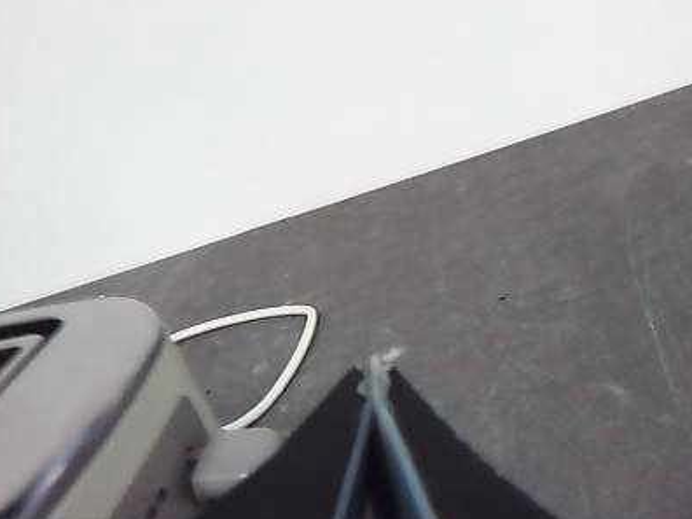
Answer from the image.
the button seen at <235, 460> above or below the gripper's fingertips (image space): Below.
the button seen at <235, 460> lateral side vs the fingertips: Left.
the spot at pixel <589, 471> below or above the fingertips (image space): Below.
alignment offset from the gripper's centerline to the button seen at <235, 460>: Left by 0.05 m, down by 0.10 m.
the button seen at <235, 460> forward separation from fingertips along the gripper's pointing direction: 0.11 m.
